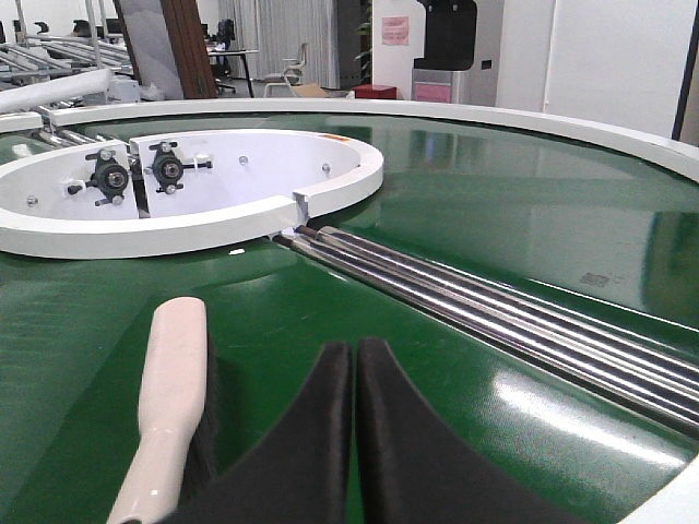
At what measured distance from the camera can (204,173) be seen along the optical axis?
1137mm

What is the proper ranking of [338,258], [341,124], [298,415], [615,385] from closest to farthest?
1. [298,415]
2. [615,385]
3. [338,258]
4. [341,124]

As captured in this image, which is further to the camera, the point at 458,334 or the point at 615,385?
the point at 458,334

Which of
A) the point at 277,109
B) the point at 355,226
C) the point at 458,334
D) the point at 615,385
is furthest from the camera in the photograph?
the point at 277,109

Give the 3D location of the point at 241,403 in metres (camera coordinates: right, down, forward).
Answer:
(-0.077, 0.115, 0.385)

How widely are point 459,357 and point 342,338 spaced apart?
3.86 inches

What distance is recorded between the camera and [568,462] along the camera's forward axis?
0.327 meters

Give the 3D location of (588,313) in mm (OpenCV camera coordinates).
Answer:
(219, 66, 500)

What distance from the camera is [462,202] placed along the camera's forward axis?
81.0 centimetres

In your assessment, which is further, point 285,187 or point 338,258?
point 285,187

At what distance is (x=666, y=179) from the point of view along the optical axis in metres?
0.889

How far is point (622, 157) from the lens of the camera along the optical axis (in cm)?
103.2

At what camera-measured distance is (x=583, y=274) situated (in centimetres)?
57.6

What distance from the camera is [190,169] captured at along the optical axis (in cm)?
112.5

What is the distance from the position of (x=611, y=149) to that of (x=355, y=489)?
1.017 metres

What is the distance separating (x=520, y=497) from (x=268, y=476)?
34 mm

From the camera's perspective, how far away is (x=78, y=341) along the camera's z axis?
0.464m

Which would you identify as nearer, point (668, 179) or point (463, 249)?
point (463, 249)

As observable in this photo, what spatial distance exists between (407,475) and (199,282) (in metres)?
0.518

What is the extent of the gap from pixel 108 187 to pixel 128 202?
0.056 metres

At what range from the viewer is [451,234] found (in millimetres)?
690

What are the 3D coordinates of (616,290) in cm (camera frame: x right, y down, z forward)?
(26.3, 4.8, 53.8)

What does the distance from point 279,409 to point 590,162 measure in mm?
849
